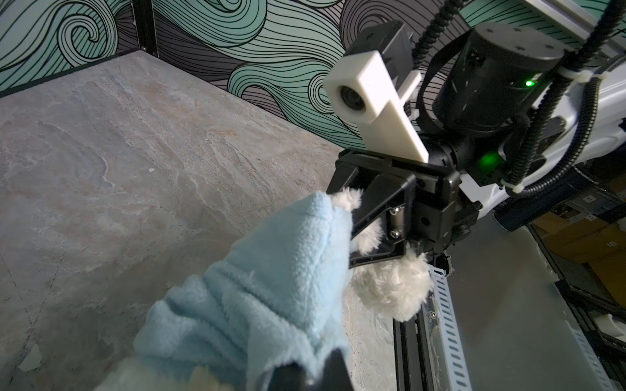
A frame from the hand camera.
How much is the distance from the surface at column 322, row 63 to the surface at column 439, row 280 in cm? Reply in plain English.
Around 55.1 cm.

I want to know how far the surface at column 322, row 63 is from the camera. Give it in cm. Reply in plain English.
I'd say 57.0 cm.

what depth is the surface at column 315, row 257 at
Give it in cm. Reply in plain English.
It's about 8.9 cm away.

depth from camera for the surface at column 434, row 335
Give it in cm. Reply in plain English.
36.3 cm.

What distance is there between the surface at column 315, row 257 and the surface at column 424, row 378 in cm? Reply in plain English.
Estimated: 36.1 cm.

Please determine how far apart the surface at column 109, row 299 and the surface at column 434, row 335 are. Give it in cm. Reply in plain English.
roughly 46.3 cm

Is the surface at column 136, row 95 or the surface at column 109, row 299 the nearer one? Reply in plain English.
The surface at column 109, row 299, I think.

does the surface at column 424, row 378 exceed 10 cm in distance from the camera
yes

